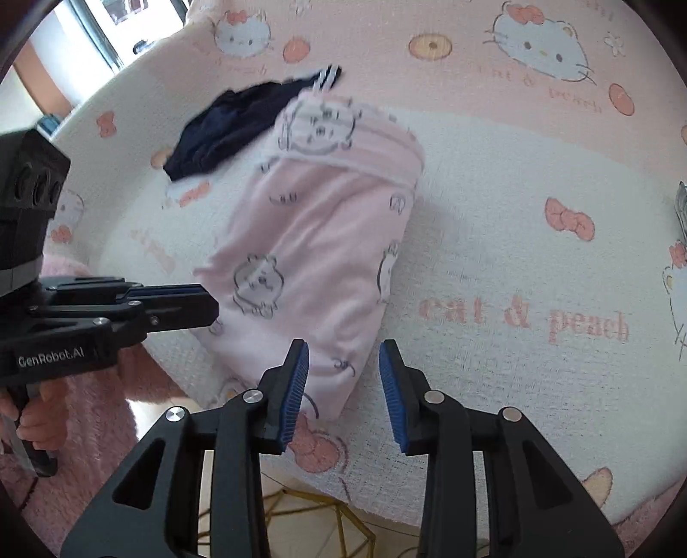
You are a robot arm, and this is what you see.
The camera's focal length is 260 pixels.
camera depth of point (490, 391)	117 mm
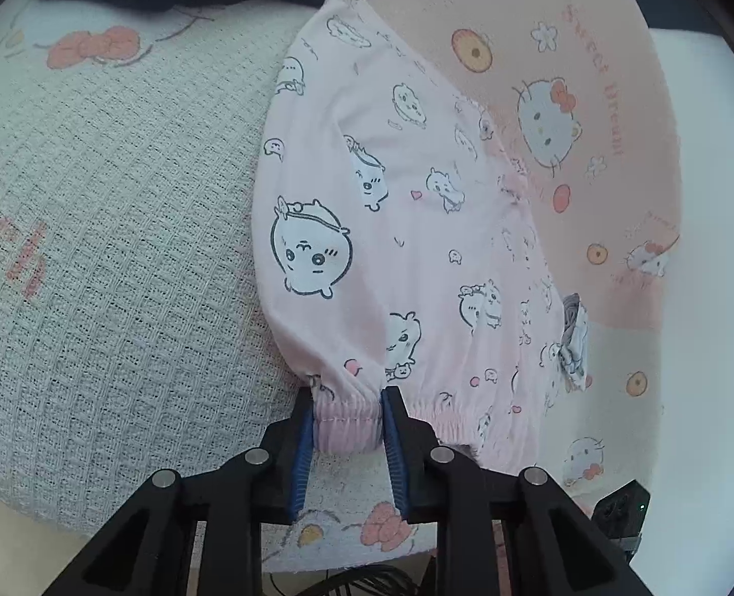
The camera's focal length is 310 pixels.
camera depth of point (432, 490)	66 mm
